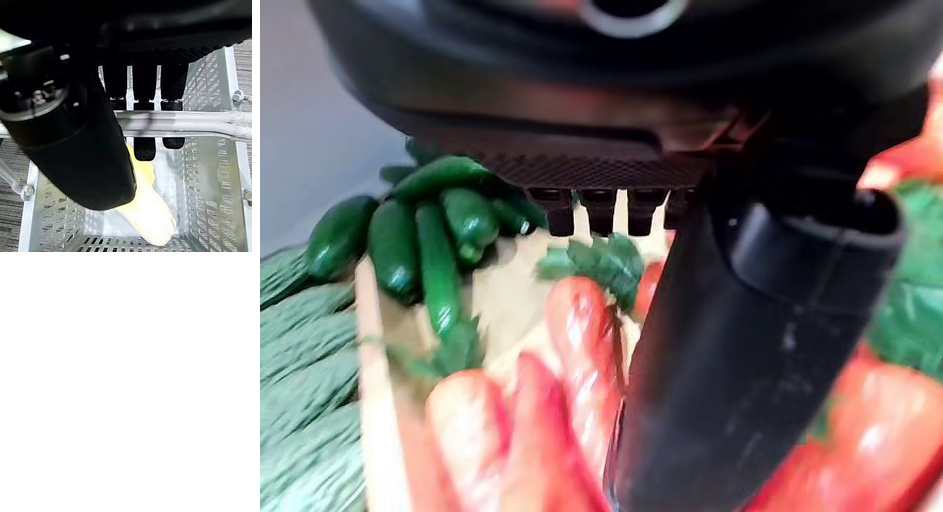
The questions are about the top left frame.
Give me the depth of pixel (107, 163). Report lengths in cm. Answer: Maybe 6.9 cm.
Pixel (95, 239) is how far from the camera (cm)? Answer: Approximately 38.0 cm.
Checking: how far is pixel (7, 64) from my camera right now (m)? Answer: 0.053 m.
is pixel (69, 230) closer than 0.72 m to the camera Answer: yes
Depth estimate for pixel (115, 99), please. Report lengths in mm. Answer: I'd estimate 120 mm.
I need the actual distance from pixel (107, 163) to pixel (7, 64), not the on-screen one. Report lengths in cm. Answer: Roughly 4.4 cm in a straight line.
